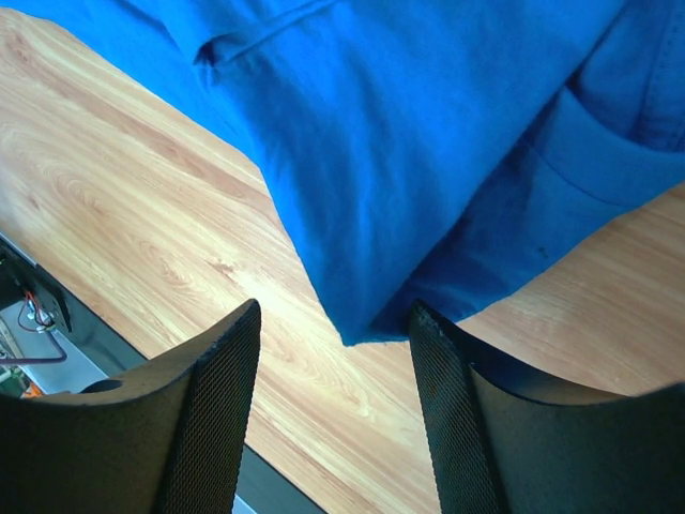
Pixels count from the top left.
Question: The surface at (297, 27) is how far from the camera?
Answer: 13.1 cm.

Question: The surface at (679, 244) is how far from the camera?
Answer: 11.3 cm.

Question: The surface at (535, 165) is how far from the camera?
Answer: 11.9 cm.

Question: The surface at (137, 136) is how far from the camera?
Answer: 23.7 cm.

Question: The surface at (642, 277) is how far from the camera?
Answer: 12.2 cm.

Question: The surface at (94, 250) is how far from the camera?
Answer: 35.9 cm.

